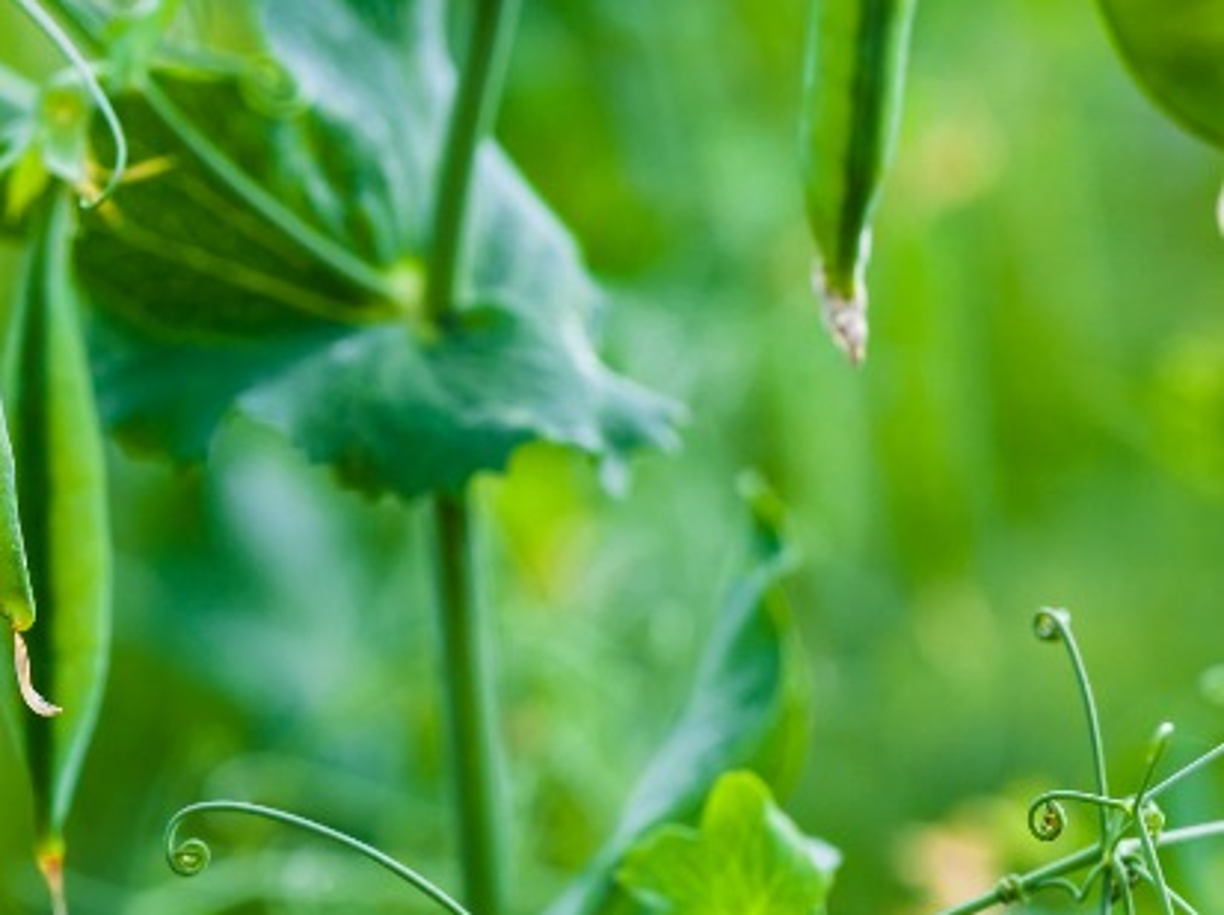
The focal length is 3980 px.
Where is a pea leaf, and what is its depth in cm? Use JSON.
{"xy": [345, 333], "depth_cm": 42.9}
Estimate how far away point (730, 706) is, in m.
0.422
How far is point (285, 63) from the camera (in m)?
0.433
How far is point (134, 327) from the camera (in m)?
0.429
